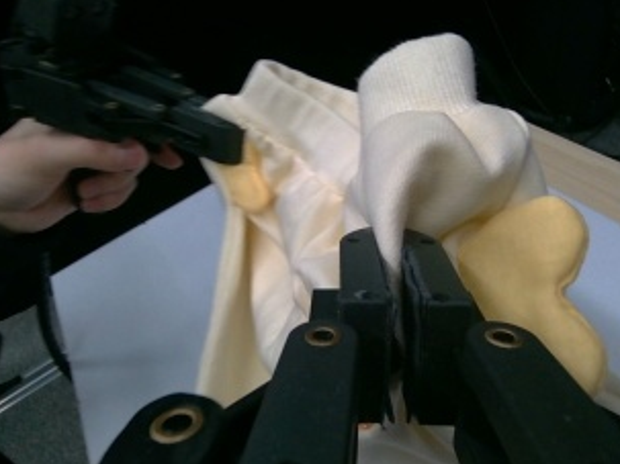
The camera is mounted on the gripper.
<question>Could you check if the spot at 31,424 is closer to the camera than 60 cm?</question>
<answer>No.</answer>
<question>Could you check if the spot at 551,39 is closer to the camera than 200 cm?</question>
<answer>Yes.</answer>
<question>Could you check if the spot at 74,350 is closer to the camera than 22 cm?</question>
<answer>No.</answer>
